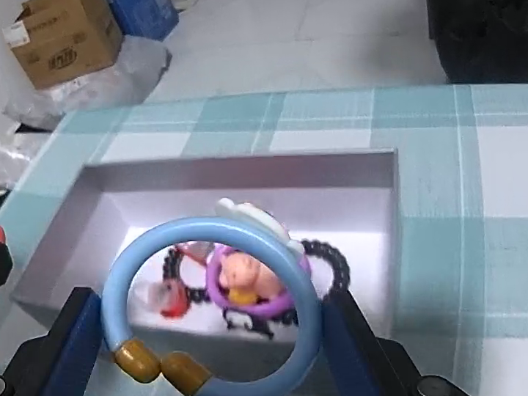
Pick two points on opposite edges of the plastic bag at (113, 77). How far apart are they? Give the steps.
Actual size ~ 47.2 cm
Opposite edges: (19, 120), (169, 53)
Size in pixels = sqrt((169 - 19)**2 + (120 - 53)**2) = 164 px
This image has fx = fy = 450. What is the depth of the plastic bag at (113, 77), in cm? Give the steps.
Depth = focal length * actual size / size in pixels = 450 * 47.2 / 164 = 129.5 cm
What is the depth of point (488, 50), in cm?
38.5
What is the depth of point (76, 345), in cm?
9.3
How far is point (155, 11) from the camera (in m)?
1.38
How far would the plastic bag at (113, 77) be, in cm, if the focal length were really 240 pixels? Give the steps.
Depth = focal length * actual size / size in pixels = 240 * 47.2 / 164 = 69.1 cm
